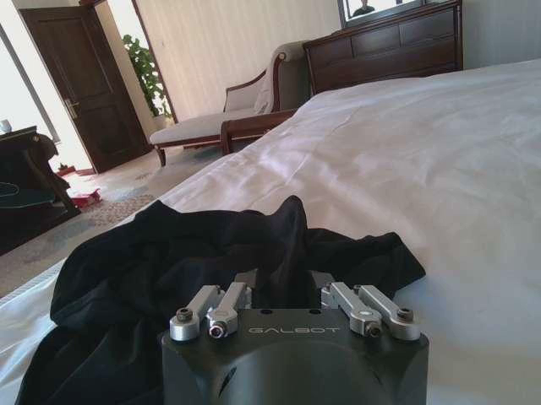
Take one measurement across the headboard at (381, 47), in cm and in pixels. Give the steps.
True span ≈ 111.2 cm
Opposite edges: (309, 61), (461, 33)
Span in pixels = √((461 - 309)² + (61 - 33)²) = 155 px
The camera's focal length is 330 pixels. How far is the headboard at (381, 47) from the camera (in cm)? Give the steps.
Depth = focal length × true span / span in pixels = 330 × 111.2 / 155 = 236.7 cm
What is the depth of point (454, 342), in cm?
21.9
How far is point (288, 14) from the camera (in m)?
3.124
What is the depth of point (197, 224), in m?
0.339
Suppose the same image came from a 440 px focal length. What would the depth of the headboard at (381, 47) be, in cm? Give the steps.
Depth = focal length × true span / span in pixels = 440 × 111.2 / 155 = 315.7 cm
